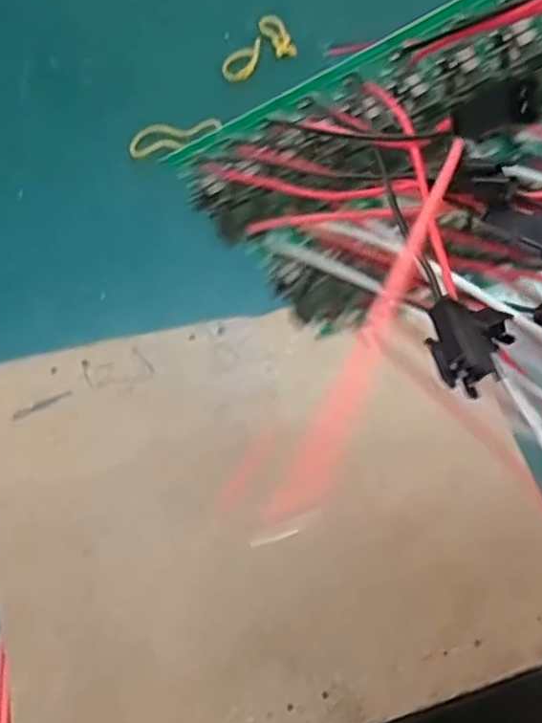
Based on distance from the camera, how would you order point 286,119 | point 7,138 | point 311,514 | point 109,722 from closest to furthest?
point 286,119, point 109,722, point 311,514, point 7,138

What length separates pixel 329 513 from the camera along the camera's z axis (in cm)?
29.2

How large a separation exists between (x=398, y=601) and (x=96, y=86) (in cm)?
31.5

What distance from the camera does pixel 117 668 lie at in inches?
10.49

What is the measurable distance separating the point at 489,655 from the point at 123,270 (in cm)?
23.5

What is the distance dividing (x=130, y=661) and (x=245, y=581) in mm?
49

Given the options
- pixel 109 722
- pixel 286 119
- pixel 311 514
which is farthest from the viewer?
pixel 311 514

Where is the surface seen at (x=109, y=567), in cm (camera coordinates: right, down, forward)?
(-6.1, 7.8, 28.0)

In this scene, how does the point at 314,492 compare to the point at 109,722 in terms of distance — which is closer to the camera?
the point at 109,722

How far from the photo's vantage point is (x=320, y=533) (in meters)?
0.29

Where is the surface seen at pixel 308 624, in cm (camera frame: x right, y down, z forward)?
(1.4, 9.7, 27.6)

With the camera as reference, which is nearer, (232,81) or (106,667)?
(106,667)

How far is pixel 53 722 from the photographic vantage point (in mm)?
258

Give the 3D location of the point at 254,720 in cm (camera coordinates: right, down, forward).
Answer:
(-0.6, 12.4, 26.0)

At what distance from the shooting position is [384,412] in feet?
1.00

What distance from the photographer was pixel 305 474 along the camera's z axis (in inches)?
11.69

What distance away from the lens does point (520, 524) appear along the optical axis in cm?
29.0

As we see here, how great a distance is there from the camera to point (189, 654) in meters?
0.27

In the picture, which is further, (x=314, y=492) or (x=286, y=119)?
(x=314, y=492)

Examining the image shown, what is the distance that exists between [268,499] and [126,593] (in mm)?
64

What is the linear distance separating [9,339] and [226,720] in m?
0.19

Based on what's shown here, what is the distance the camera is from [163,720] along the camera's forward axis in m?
0.26

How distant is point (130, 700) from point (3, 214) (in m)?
0.24
